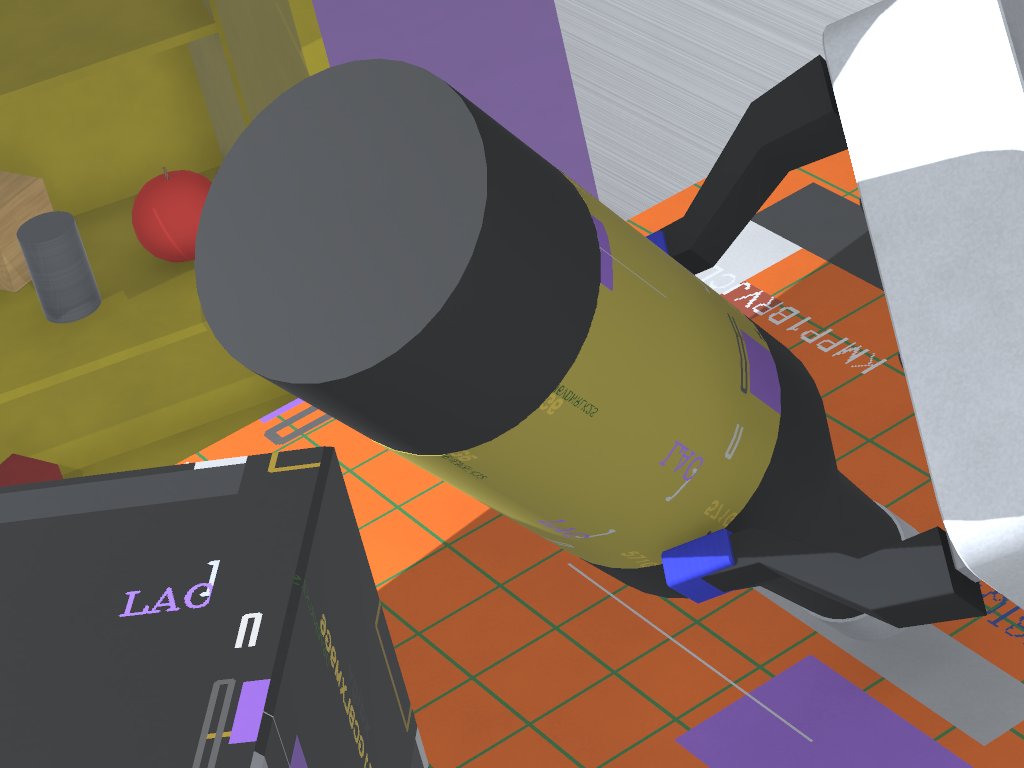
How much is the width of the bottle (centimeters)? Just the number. 5.9
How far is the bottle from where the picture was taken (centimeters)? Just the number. 51.1
